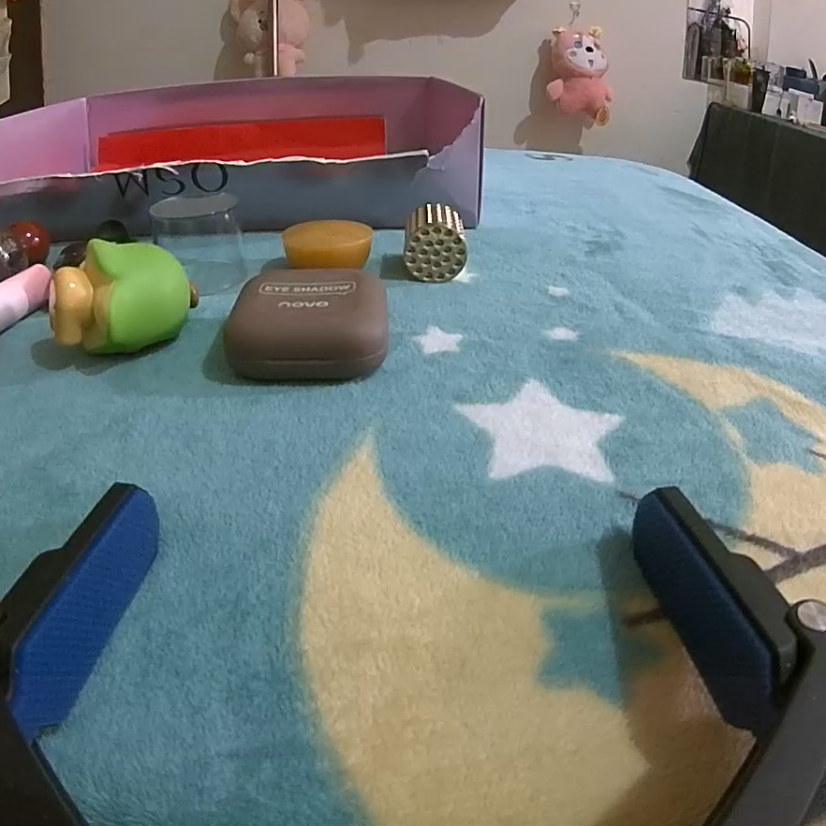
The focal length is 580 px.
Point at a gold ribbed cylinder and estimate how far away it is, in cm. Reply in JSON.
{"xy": [436, 240], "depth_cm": 22.0}
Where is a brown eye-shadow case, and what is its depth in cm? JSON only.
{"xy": [307, 324], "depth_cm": 15.8}
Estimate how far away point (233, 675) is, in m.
0.080
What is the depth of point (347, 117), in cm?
45.4
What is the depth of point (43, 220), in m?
0.260
